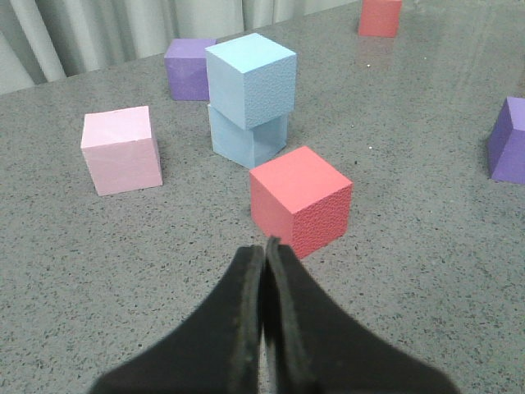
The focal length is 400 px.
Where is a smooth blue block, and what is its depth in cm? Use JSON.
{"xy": [252, 70], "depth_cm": 33.7}
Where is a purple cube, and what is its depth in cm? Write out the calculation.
Position in the image: (184, 57)
Opposite edges: (190, 38), (190, 99)
Size in the image = 99 - 38 = 61 px
True size ≈ 8.0 cm
Depth = focal length · true size / size in the image = 400 · 8.0 / 61 = 52.5 cm
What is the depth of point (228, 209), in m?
0.38
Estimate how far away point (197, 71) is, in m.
0.51
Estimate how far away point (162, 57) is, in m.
0.64
